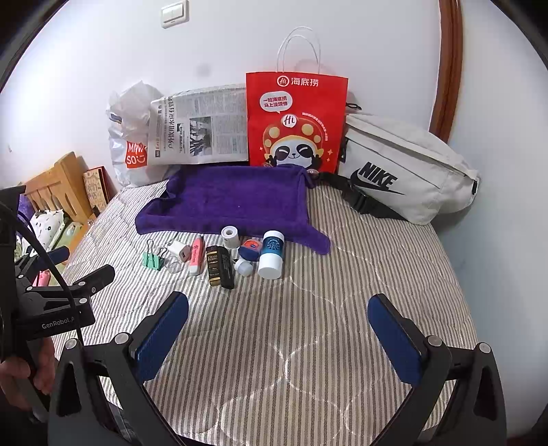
Prompt: If the arm is centered on the white Nike pouch and needs to be centered on the blue-and-white bottle seen at 271,254, does it move left or right in the camera view?
Response: left

Prompt: If you swept your gaze across the photo from one side edge to the other, which edge, left or right, should you start from to reach the white charger as early as possible?
Response: left

Prompt: If the photo is trimmed a little at a time from the top, which of the blue-and-white bottle seen at 271,254 or the white Nike pouch gets cut off first?
Response: the white Nike pouch

Prompt: Claim one: the blue-and-white bottle seen at 271,254 sits left of the white charger. Claim two: the blue-and-white bottle seen at 271,254 sits right of the white charger. Which claim is true, the second claim or the first claim?
Response: the second claim

